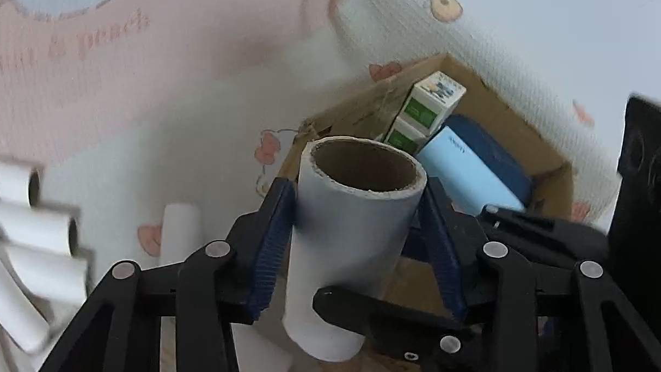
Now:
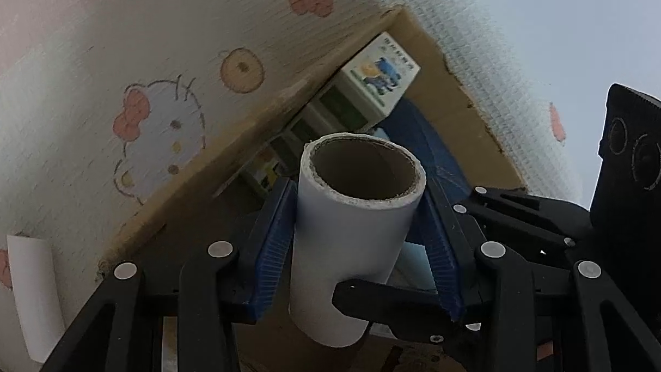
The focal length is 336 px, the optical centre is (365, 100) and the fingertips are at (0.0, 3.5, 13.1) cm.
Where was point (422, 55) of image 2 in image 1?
[466, 81]
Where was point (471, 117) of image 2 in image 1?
[511, 117]
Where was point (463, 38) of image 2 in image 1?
[491, 65]
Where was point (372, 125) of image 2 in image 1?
[439, 119]
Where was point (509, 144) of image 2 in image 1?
[545, 131]
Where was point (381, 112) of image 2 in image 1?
[444, 107]
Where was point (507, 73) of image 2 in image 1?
[529, 82]
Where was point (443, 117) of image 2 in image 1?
[492, 122]
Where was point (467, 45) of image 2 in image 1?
[495, 69]
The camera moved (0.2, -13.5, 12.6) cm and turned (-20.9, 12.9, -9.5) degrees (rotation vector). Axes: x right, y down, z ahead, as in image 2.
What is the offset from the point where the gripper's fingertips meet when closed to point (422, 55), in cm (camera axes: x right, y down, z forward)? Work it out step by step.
In image 1: (466, 81)
Lens distortion: small
Without the rotation = (466, 81) rotated by (20.9, -12.9, 9.5) degrees = (404, -35)
Parallax in y = -35 - 55 = -90 px
Pixels from centre = -35 - 100 = -135 px
Depth = (focal length × move down - pixels from centre × move ahead) / parallax = (336 × (-13.5) - (-135) × 12.6) / (-90) = (-4536 - (-1701)) / (-90) = -2835 / (-90) = 31.5 cm
Right of the camera ≈ 5.5 cm
Down from the camera ≈ -4.3 cm
From the fingertips = (right, down, depth) - fingertips = (5.5, -4.3, 31.5) - (0.0, 3.5, 13.1) = (5.5, -7.8, 18.4) cm
Between the fingers? no
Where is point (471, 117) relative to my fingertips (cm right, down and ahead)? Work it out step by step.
In image 1: (511, 117)
Lens distortion: small
Without the rotation = (511, 117) rotated by (20.9, -12.9, 9.5) degrees = (437, 12)
Parallax in y = 12 - 117 = -105 px
Pixels from centre = 12 - 100 = -88 px
Depth = (focal length × move down - pixels from centre × move ahead) / parallax = (336 × (-13.5) - (-88) × 12.6) / (-105) = (-4536 - (-1108.8)) / (-105) = -3427.2 / (-105) = 32.6 cm
Right of the camera ≈ 10.8 cm
Down from the camera ≈ 1.7 cm
From the fingertips = (right, down, depth) - fingertips = (10.8, 1.7, 32.6) - (0.0, 3.5, 13.1) = (10.8, -1.8, 19.5) cm
Between the fingers? no
